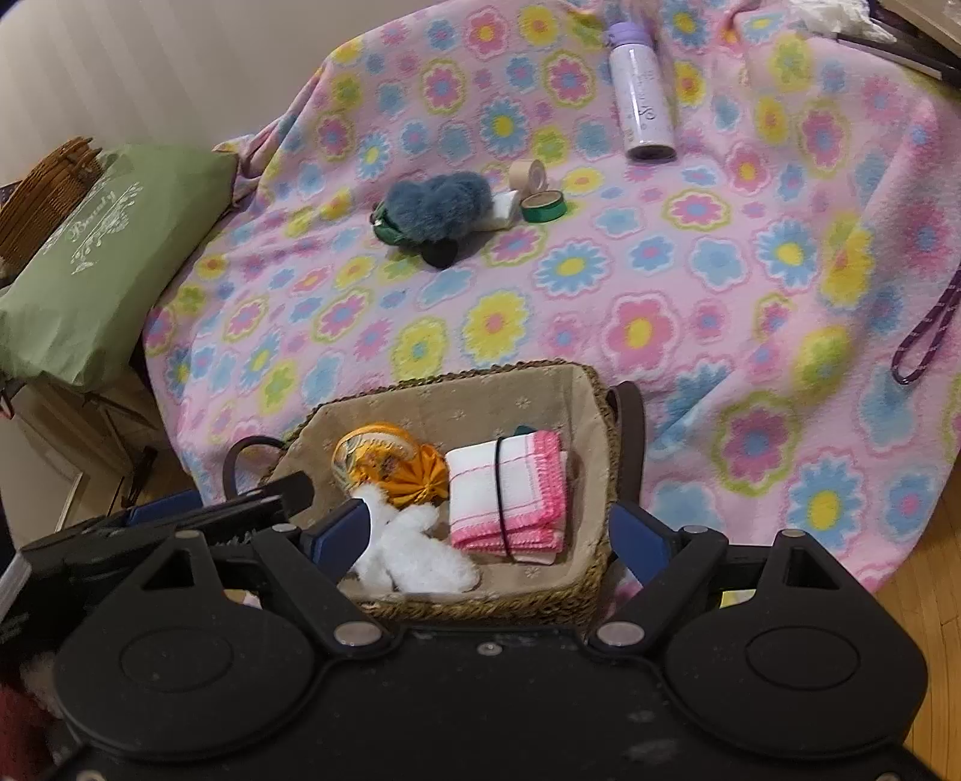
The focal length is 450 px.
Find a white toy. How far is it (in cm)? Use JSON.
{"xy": [415, 553], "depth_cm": 28.0}
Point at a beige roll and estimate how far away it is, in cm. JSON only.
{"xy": [529, 176], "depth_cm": 45.2}
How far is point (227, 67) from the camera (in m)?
0.49
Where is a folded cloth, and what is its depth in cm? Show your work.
Position in the image: (511, 493)
Edges: (504, 438), (510, 558)
Span in the image = √((510 - 504)² + (558 - 438)²) = 120 px
Real span ≈ 7.8 cm
Depth = focal length × real span / span in the image = 450 × 7.8 / 120 = 29.2 cm
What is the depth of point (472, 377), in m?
0.33
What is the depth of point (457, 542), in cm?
27.4
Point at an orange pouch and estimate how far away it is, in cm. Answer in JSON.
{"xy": [391, 463], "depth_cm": 32.2}
